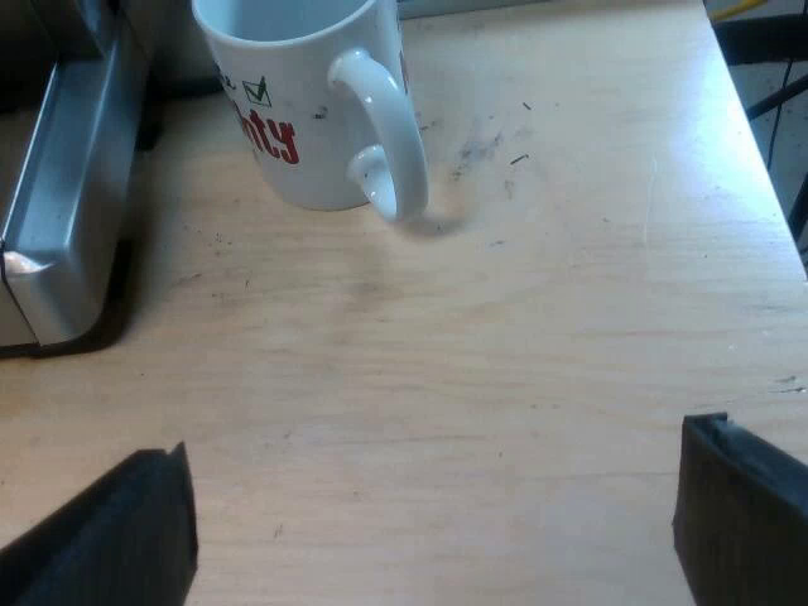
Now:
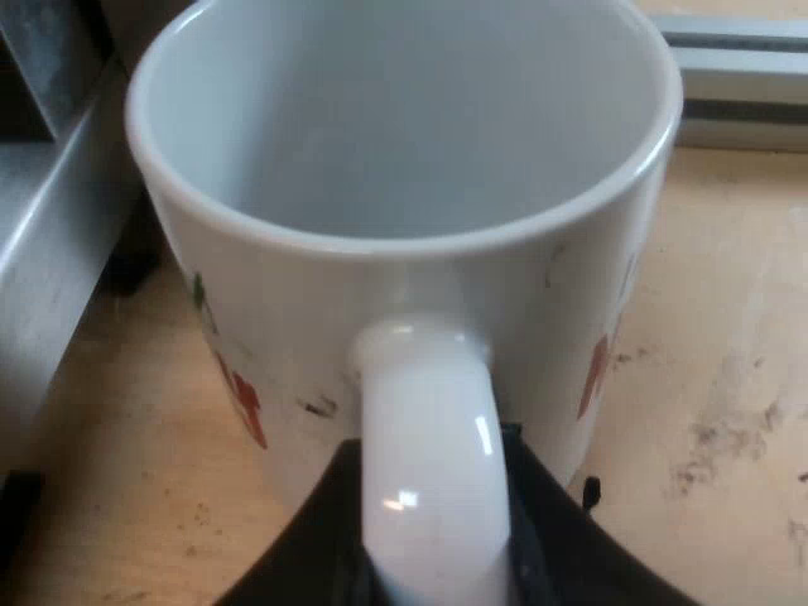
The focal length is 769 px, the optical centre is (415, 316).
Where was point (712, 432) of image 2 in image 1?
[468, 152]
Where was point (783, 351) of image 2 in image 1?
[505, 109]
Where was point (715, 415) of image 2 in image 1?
[470, 145]
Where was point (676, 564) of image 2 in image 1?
[452, 209]
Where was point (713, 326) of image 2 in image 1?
[470, 104]
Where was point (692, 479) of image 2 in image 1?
[459, 174]
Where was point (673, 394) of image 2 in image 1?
[449, 140]
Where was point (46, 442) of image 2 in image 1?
[128, 224]
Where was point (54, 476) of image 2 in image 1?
[138, 237]
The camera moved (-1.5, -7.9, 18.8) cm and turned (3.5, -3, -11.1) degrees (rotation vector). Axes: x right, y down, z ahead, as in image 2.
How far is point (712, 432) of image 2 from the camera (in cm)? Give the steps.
Same point in image 1: (468, 152)
Lens distortion: small
Corrected for the turn = (468, 152) rotated by (-3.5, 3, 11.1) degrees = (534, 216)
Shift in y = 216 - 432 = -216 px
Pixels from centre = 216 - 316 = -100 px
Depth = (focal length * move down - pixels from centre * move ahead) / shift = (769 * (-7.9) - (-100) * 18.8) / (-216) = (-6075.1 - (-1880)) / (-216) = -4195.1 / (-216) = 19.4 cm
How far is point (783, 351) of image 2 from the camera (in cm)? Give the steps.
Same point in image 1: (505, 109)
Lens distortion: small
Corrected for the turn = (505, 109) rotated by (-3.5, 3, 11.1) degrees = (578, 182)
Shift in x = 578 - 783 = -205 px
Pixels from centre = 578 - 415 = 163 px
Depth = (focal length * move right - pixels from centre * move ahead) / shift = (769 * (-1.5) - 163 * 18.8) / (-205) = (-1153.5 - 3064.4) / (-205) = -4217.9 / (-205) = 20.6 cm
